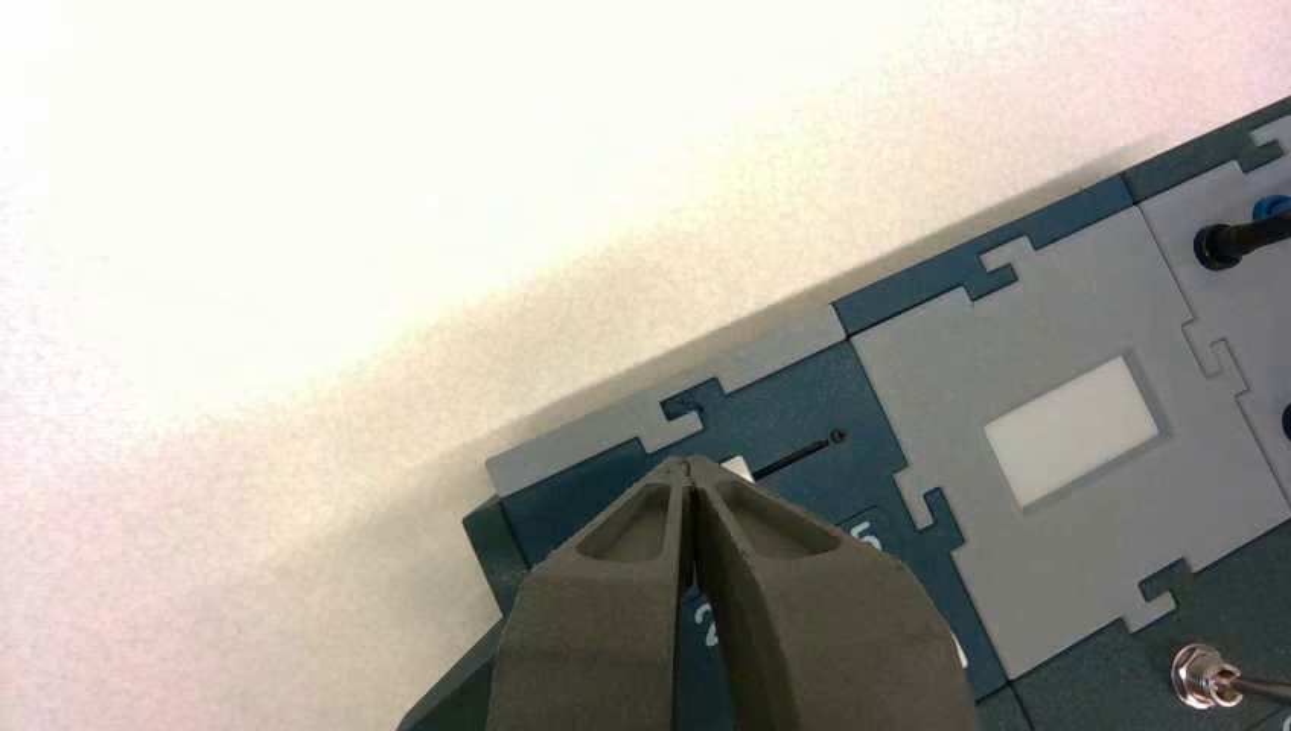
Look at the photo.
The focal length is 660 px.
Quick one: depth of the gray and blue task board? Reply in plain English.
I'd estimate 18.1 cm.
